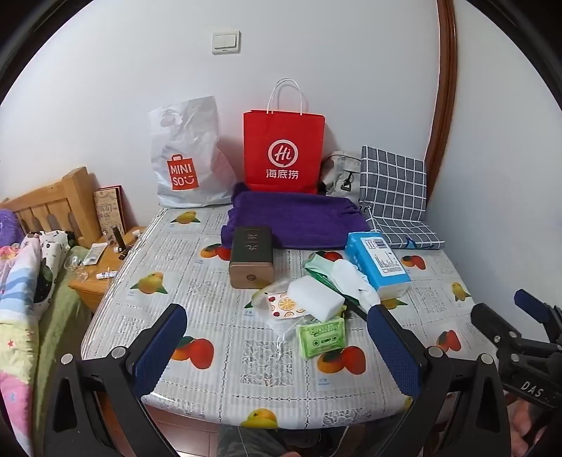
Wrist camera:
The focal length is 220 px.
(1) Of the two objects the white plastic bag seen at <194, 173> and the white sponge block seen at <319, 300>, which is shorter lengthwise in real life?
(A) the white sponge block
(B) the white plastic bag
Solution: (A) the white sponge block
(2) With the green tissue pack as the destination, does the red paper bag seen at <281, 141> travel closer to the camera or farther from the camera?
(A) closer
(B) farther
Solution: (A) closer
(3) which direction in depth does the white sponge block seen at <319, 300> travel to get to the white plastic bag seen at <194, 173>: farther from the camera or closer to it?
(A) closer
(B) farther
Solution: (B) farther
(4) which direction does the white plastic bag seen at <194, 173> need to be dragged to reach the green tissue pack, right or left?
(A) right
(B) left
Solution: (A) right
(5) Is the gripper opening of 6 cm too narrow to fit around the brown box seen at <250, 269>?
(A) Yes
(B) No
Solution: (A) Yes
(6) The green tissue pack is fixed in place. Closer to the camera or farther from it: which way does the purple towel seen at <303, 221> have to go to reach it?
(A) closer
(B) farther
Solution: (A) closer
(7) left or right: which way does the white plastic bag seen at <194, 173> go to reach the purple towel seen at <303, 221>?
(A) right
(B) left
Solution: (A) right
